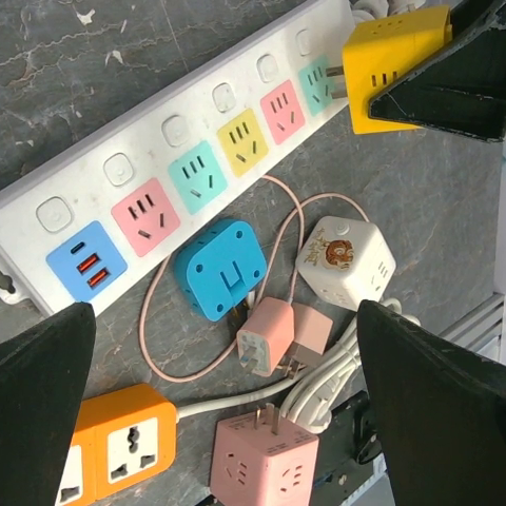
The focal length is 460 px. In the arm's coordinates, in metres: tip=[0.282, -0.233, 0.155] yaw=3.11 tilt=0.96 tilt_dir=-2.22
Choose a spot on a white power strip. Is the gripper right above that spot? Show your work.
White power strip: pixel (81, 227)
Spot straight below the gripper: (83, 264)
Offset right in the picture ≈ 0.000 m
Offset up in the picture ≈ 0.019 m
Picture right, in the arm's axes = (cos(yaw), sin(yaw)) = (cos(3.11), sin(3.11)) = (-1.000, 0.032)
Picture up, in the arm's axes = (-sin(yaw), cos(yaw)) = (-0.032, -1.000)
Move = offset right * picture right + offset up * picture up = 0.000 * (-1.000, 0.032) + 0.019 * (-0.032, -1.000) = (-0.001, -0.019) m
Target = tip + move = (0.282, -0.233) + (-0.001, -0.019) = (0.281, -0.252) m
Distance to move = sqrt((-0.001)^2 + (-0.019)^2) = 0.019 m
Lined up (within 0.02 m)? 0.019 < 0.02, so yes
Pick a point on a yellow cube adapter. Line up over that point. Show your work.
Yellow cube adapter: pixel (391, 42)
Spot straight below the gripper: (83, 264)
Offset right in the picture ≈ 0.163 m
Offset up in the picture ≈ 0.123 m
Picture right, in the arm's axes = (cos(yaw), sin(yaw)) = (cos(3.11), sin(3.11)) = (-1.000, 0.032)
Picture up, in the arm's axes = (-sin(yaw), cos(yaw)) = (-0.032, -1.000)
Move = offset right * picture right + offset up * picture up = 0.163 * (-1.000, 0.032) + 0.123 * (-0.032, -1.000) = (-0.167, -0.118) m
Target = tip + move = (0.282, -0.233) + (-0.167, -0.118) = (0.115, -0.351) m
Distance to move = sqrt((-0.167)^2 + (-0.118)^2) = 0.204 m
Lined up before the move (within 0.02 m)? 0.204 >= 0.02, so no
